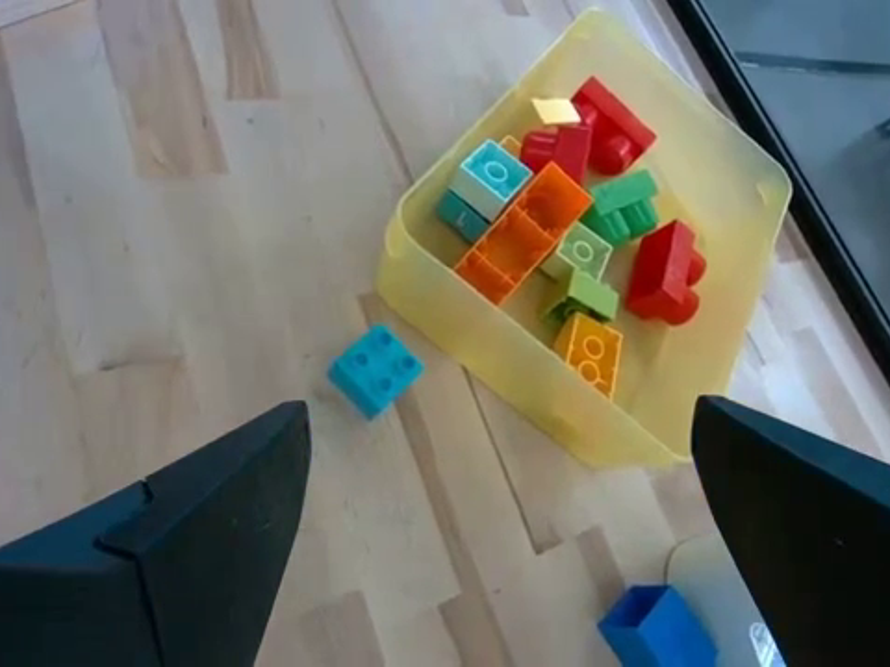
Suppose the image were accidentally flipped horizontally. Would the orange block located at (586, 345) then show up to the left or right of the blue block located at (377, 367)?
left
If a laser pointer's dot moved from the blue block located at (377, 367) to the green block located at (583, 251) on a screen displaying this picture, would it travel right or left?
right
